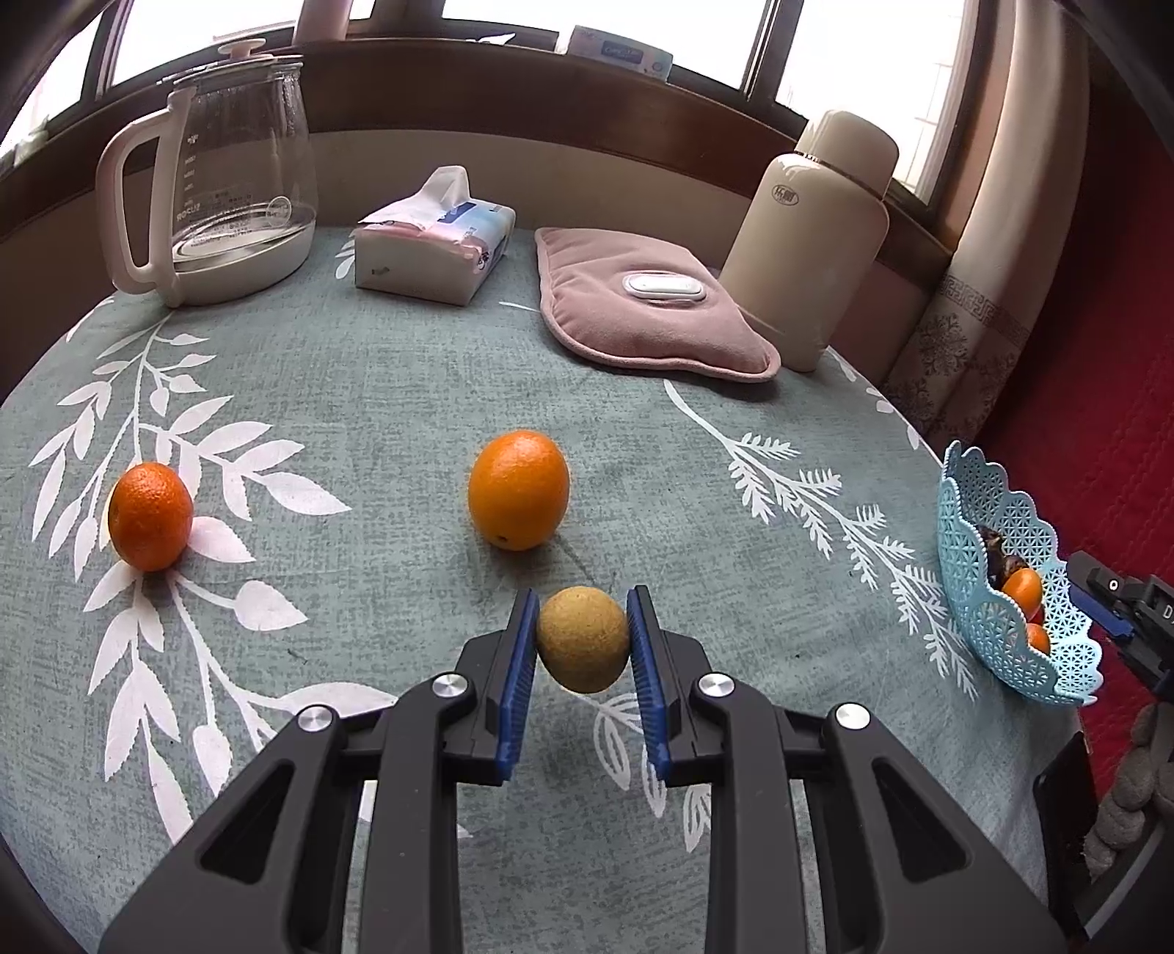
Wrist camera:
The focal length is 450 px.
Operator: Which word should go in the gap of 'in real life, the tissue pack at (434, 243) is ___ than the larger orange at (519, 481)', smaller or bigger?
A. bigger
B. smaller
Robot: A
Operator: Cutting a taut straight cable from the camera to each object, which object, the larger orange at (519, 481) or the tissue pack, gets the shorter cable?
A. the larger orange
B. the tissue pack
Robot: A
Operator: Suppose the larger orange at (519, 481) and the tissue pack traded spots. Would the larger orange at (519, 481) then be farther from the camera than the tissue pack?
A. no
B. yes
Robot: B
Operator: Which word should not go in the gap of 'in real life, the tissue pack is ___ than the larger orange at (519, 481)', smaller or bigger?
A. bigger
B. smaller
Robot: B
